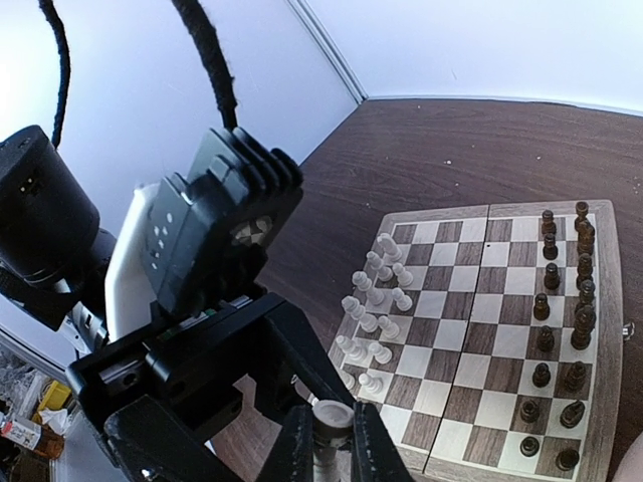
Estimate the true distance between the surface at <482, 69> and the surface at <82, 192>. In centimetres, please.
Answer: About 62.4 centimetres apart.
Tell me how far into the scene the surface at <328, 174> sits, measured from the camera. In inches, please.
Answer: I'd say 25.8 inches.
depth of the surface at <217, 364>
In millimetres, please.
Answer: I'd estimate 126 millimetres.
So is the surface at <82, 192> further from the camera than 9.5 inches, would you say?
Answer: No.
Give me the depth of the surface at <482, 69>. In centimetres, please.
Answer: Estimated at 52.1 centimetres.
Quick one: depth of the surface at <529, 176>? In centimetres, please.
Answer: The depth is 38.0 centimetres.
